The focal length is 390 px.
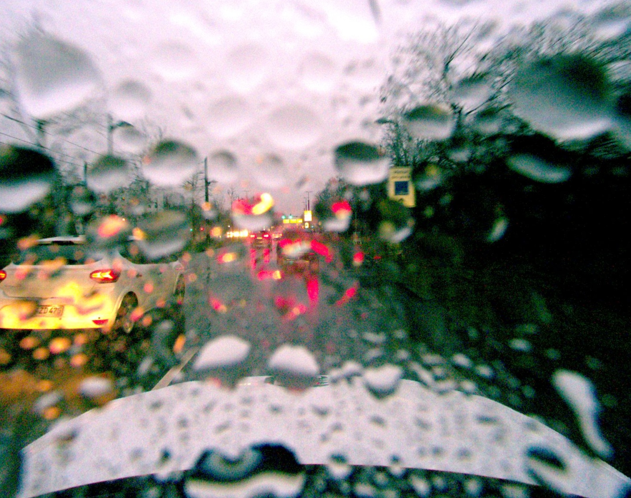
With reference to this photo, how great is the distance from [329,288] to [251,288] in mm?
6321

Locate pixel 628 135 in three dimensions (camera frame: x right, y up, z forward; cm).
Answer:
(840, 306, 1094)

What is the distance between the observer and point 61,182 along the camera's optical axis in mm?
30531

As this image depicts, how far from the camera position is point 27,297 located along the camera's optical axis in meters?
4.26

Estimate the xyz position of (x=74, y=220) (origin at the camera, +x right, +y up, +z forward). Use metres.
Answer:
(-2.97, 0.34, 4.57)

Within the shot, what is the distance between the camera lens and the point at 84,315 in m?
4.41

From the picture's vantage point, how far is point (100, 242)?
499 cm

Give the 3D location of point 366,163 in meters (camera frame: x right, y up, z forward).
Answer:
(2.16, 3.69, 16.80)

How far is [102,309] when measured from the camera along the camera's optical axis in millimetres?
4587

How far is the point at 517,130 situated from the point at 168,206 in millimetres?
53540

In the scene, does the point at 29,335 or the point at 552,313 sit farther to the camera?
the point at 552,313

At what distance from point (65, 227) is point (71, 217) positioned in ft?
0.72

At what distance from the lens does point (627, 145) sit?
11.1 m

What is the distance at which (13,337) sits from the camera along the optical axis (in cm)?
416

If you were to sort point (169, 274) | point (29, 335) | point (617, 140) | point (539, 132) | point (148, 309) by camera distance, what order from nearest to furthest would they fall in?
point (29, 335)
point (148, 309)
point (169, 274)
point (617, 140)
point (539, 132)

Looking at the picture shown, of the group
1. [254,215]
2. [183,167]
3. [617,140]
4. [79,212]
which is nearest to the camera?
[79,212]

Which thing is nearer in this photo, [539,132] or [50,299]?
[50,299]

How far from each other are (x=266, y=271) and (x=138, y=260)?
33.3 ft

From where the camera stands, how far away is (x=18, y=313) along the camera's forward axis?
422cm

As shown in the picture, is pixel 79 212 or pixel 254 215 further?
pixel 254 215

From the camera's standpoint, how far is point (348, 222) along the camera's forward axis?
17069 mm

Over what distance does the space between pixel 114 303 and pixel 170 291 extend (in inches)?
92.7

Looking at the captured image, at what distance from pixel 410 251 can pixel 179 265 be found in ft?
49.7
